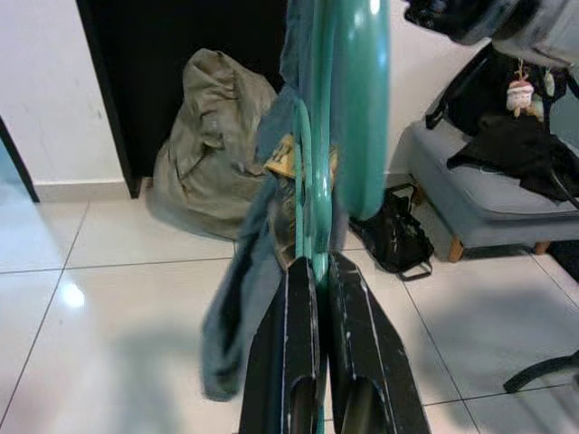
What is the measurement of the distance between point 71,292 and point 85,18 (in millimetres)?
732

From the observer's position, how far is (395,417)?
63 millimetres

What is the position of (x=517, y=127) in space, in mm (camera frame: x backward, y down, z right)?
(-1081, -250, 641)

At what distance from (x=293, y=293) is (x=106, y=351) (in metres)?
1.02

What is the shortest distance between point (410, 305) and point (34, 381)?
3.355 feet

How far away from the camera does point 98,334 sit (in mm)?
939

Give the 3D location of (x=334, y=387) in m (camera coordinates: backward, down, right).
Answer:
(-0.071, 0.034, 0.007)

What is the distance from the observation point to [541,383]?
38.88 inches

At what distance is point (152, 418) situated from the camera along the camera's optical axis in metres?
0.83

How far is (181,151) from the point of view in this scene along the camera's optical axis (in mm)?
1094

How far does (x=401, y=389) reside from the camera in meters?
0.07

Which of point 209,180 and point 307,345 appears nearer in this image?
point 307,345

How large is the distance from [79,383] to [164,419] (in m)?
0.23

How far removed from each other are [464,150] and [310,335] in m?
1.18

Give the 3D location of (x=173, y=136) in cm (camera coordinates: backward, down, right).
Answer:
(-112.7, -23.3, -38.9)

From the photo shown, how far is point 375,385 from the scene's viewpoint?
0.06 m

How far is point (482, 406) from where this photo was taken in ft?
3.06

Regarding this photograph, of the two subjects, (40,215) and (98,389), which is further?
(40,215)

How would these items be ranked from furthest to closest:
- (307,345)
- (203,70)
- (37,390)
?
1. (203,70)
2. (37,390)
3. (307,345)

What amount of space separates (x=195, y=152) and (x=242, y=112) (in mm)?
183

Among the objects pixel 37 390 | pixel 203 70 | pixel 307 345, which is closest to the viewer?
pixel 307 345

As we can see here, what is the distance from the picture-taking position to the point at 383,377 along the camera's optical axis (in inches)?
2.58

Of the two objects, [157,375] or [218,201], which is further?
[218,201]
